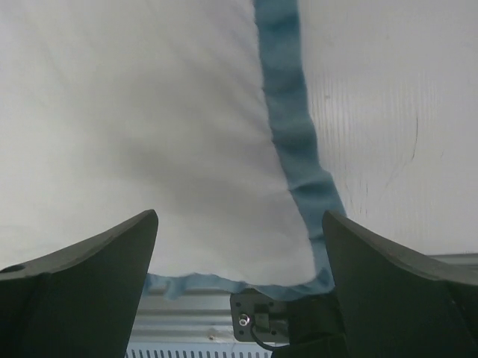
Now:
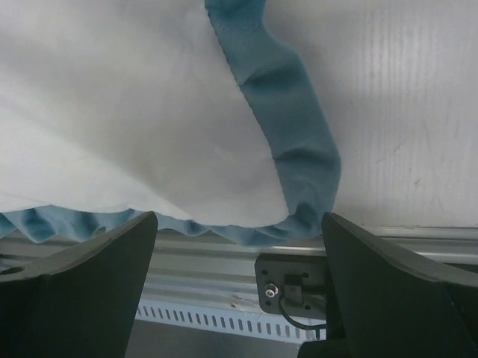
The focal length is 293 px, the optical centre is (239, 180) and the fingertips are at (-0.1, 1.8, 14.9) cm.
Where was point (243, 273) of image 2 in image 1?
[220, 307]
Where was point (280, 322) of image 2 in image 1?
[251, 350]
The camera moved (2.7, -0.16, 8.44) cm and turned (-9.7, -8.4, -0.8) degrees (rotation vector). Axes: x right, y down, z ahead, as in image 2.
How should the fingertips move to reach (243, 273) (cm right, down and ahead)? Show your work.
Same point in image 1: (220, 307)
Lens distortion: small
Corrected for the turn = (220, 307) rotated by (9.7, 8.4, 0.8) degrees = (262, 252)
Shift in y = 252 - 273 = -21 px
Pixels from centre = 252 - 180 = 72 px
Depth = (focal length * move down - pixels from centre * move ahead) / shift = (293 * (-0.16) - 72 * 8.44) / (-21) = (-46.88 - 607.68) / (-21) = -654.56 / (-21) = 31.2 cm
Right of the camera = (x - centre x) * depth / focal length = (243 - 239) * 31.2 / 293 = 0.4 cm
Down from the camera = (y - centre y) * depth / focal length = (273 - 180) * 31.2 / 293 = 9.9 cm
From the fingertips = (right, down, depth) - fingertips = (0.4, 9.9, 31.2) - (-0.1, 1.8, 14.9) = (0.5, 8.1, 16.3) cm
Between the fingers? no
